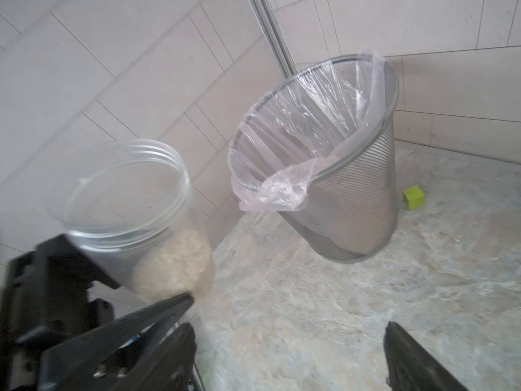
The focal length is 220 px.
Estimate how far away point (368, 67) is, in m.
0.318
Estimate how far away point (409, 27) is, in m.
0.378
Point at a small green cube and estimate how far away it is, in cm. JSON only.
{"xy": [413, 194], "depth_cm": 45.2}
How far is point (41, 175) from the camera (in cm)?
46.6
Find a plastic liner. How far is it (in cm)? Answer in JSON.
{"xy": [313, 120], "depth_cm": 42.7}
